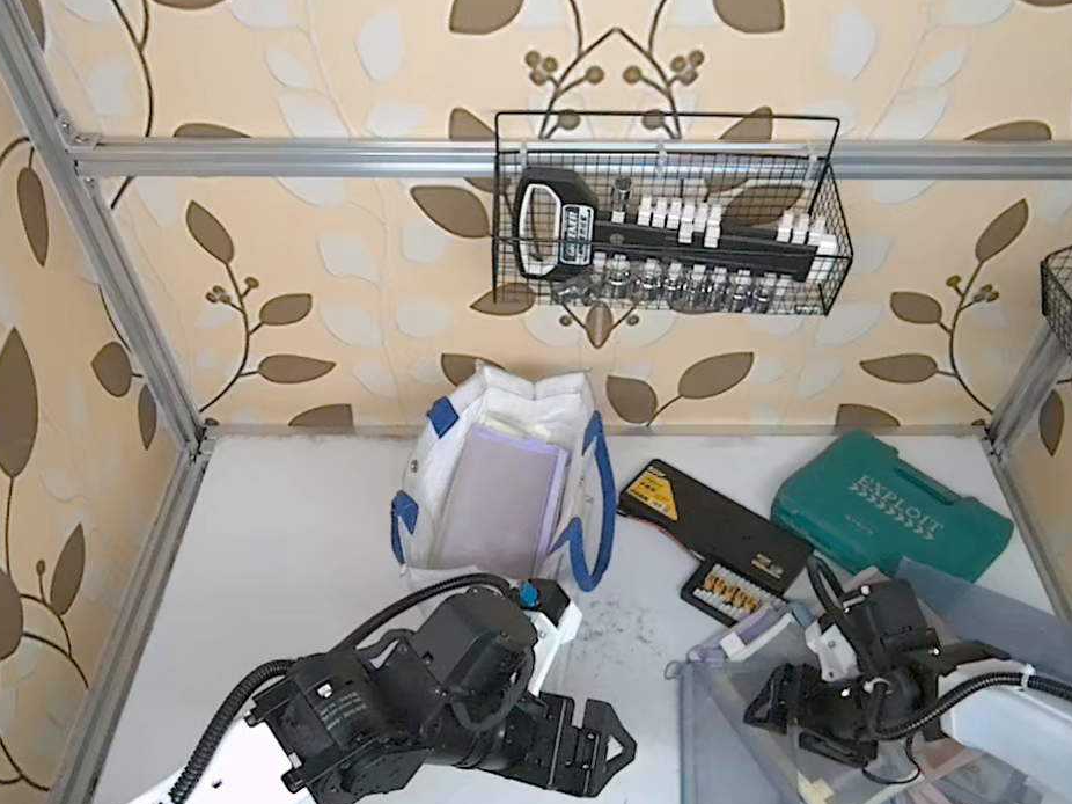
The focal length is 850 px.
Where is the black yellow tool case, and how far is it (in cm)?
(746, 561), 106.2 cm
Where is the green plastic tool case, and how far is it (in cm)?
(857, 498), 109.2 cm
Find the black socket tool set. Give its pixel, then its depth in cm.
(573, 233), 86.4 cm
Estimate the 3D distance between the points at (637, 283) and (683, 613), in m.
0.396
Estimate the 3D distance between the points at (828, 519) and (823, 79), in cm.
50.0
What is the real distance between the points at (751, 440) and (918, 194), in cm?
38.0
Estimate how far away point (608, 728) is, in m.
0.602
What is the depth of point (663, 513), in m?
1.115
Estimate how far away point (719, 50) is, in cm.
85.9
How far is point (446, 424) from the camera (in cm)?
95.7
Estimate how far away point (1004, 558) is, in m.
1.074
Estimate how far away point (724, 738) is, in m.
0.927
